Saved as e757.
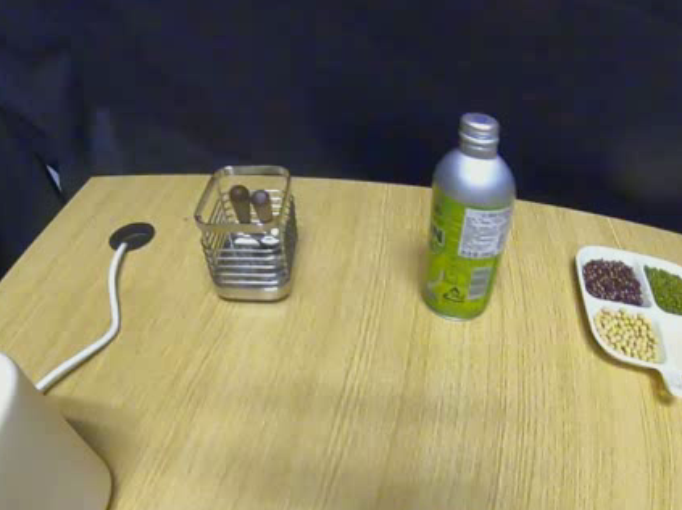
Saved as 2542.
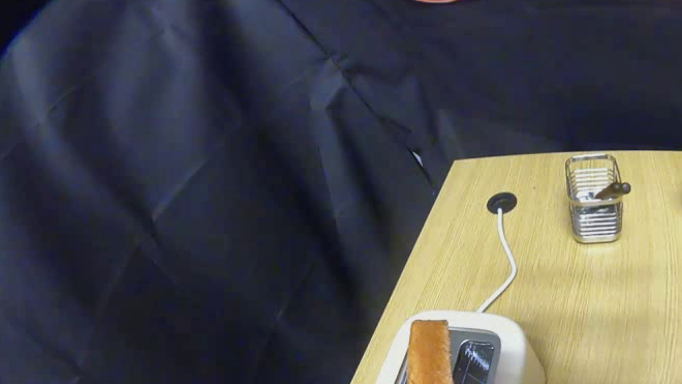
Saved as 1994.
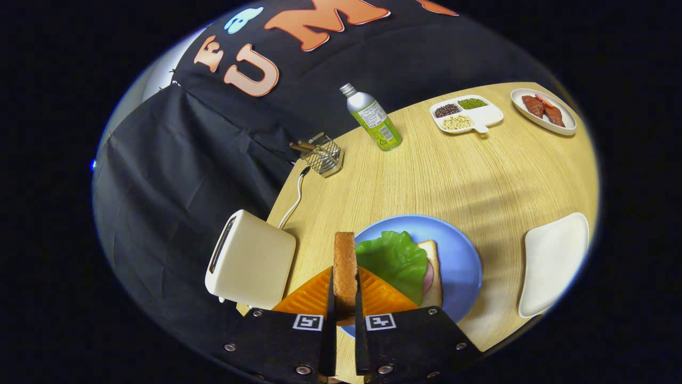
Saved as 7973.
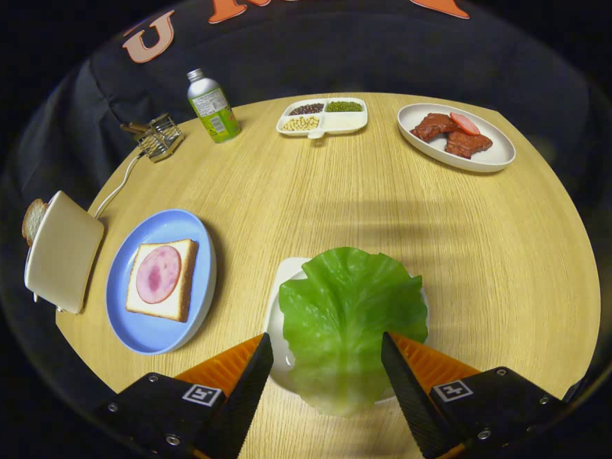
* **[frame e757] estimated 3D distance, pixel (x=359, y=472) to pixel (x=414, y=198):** 0.386 m
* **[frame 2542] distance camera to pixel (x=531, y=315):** 0.355 m
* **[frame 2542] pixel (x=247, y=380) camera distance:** 0.645 m
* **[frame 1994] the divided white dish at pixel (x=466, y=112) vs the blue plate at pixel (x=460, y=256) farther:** the divided white dish
